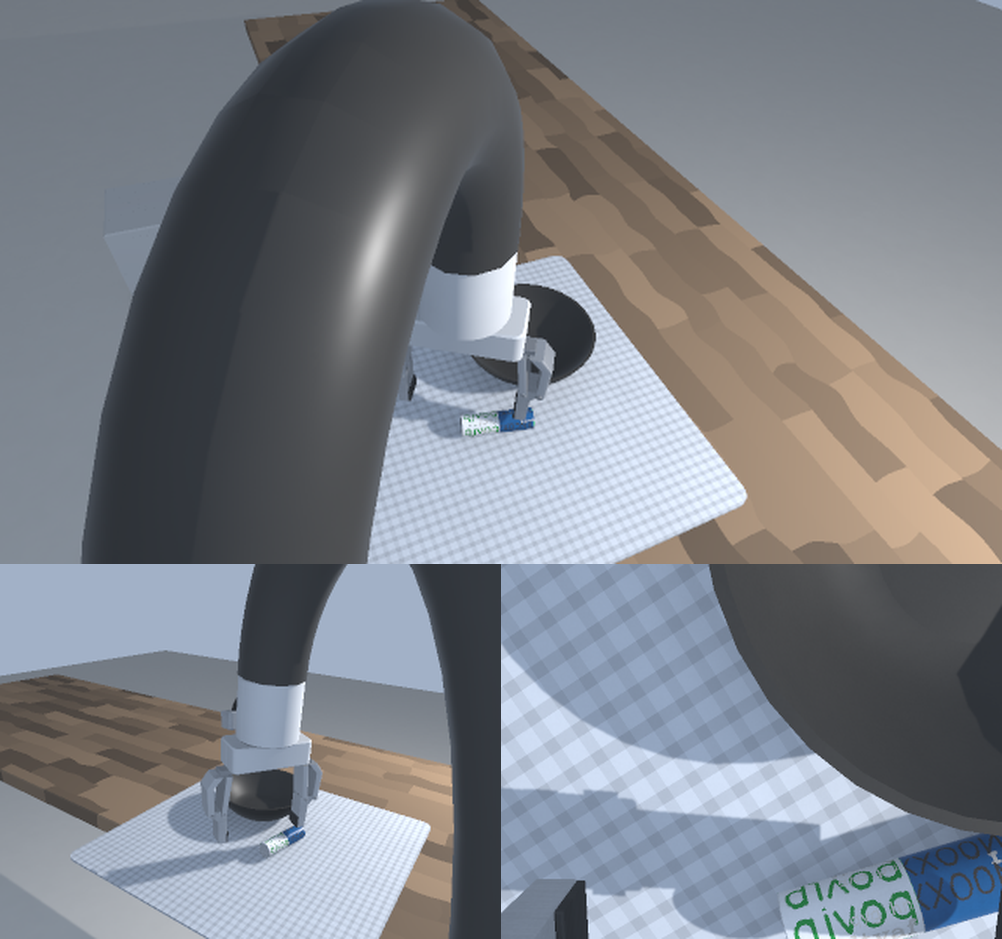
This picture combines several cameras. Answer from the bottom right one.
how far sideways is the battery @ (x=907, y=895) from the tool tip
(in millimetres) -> 31 mm right.
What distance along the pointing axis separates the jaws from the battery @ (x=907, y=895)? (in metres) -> ~0.012 m.
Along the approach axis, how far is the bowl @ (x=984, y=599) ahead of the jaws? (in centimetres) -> ~3.0 cm.
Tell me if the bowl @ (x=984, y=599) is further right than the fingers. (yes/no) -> Yes.
